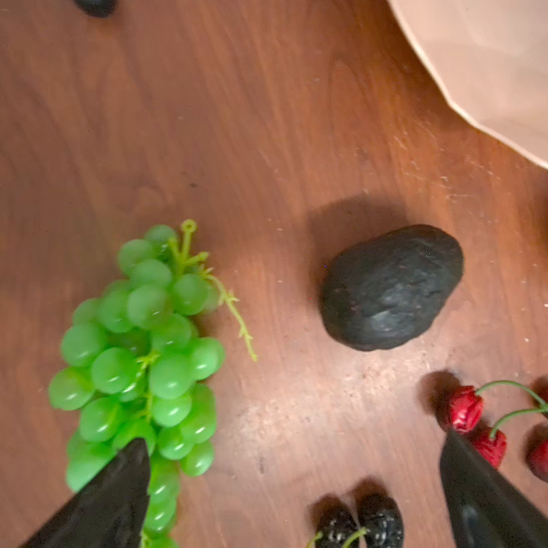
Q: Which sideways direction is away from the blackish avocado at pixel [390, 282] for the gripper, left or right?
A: left
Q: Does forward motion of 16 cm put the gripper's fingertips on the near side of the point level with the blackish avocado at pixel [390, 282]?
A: nope
